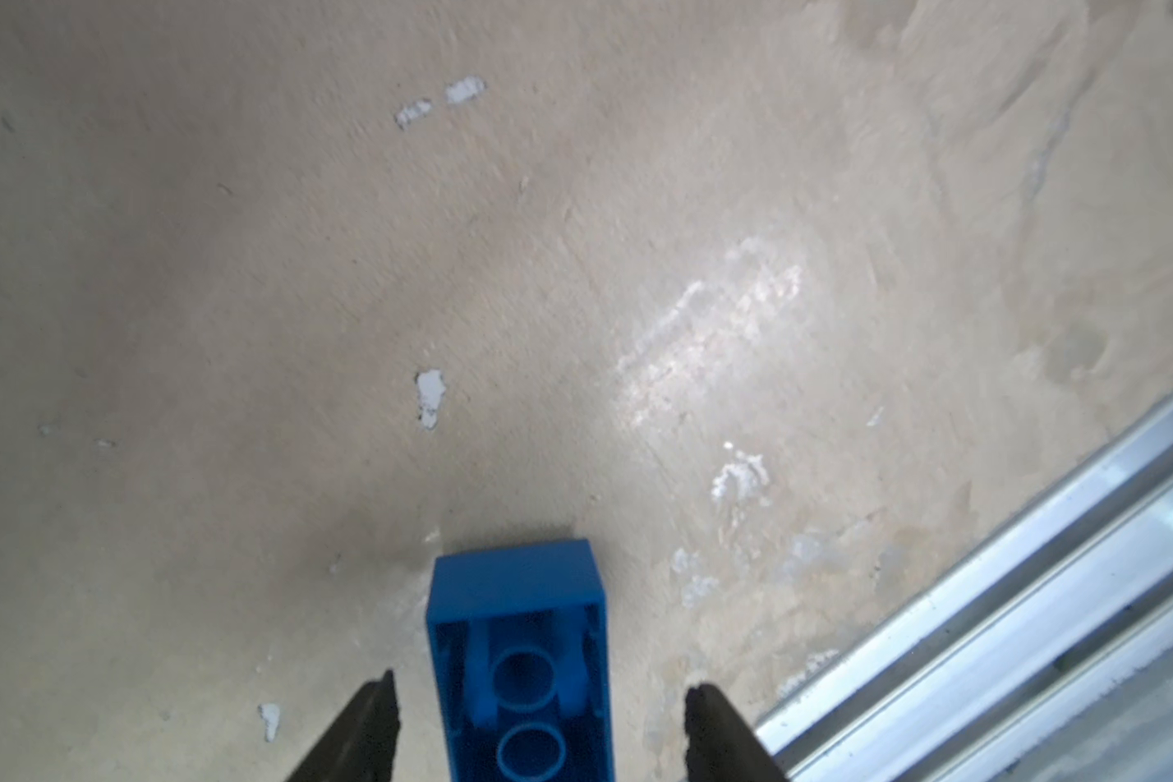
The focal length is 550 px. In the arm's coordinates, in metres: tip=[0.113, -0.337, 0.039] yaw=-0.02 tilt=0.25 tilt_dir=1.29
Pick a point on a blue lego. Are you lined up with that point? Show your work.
Blue lego: at (518, 642)
Spot straight below the gripper: (539, 693)
Error right in the image ≈ -0.003 m
Error up in the image ≈ 0.009 m
Image right, in the arm's axes = (cos(yaw), sin(yaw)) = (cos(-0.02), sin(-0.02)) = (1.000, -0.020)
Image up, in the arm's axes = (-sin(yaw), cos(yaw)) = (0.020, 1.000)
Move = error right · image right + error up · image up = -0.003 · (1.000, -0.020) + 0.009 · (0.020, 1.000) = (-0.003, 0.009) m
Goal = tip + move = (0.113, -0.337) + (-0.003, 0.009) = (0.110, -0.328) m
Length of the move = √((-0.003)² + 0.009²) = 0.009 m
Lined up (within 0.02 m)? 0.009 < 0.02, so yes
